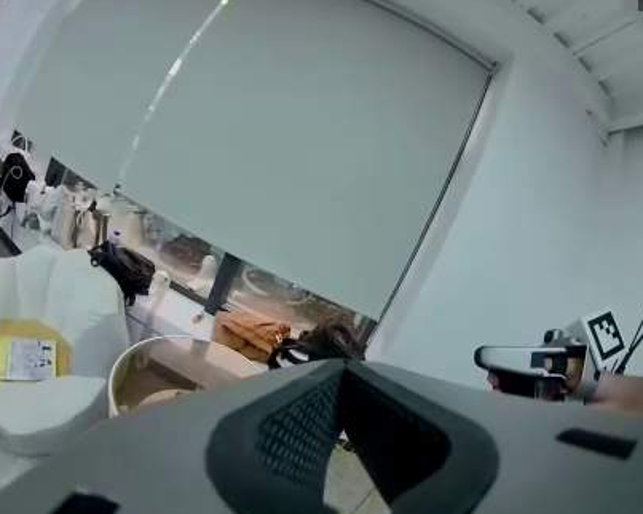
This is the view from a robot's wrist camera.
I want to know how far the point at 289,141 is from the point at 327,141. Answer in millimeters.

203

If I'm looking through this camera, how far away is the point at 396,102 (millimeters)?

1175

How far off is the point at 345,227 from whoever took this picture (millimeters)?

1248

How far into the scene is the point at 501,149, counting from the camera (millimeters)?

997

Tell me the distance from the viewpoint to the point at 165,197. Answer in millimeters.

1222

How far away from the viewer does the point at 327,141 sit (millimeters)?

1195

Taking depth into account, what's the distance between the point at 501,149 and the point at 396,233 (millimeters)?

744

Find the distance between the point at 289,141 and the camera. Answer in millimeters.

1191

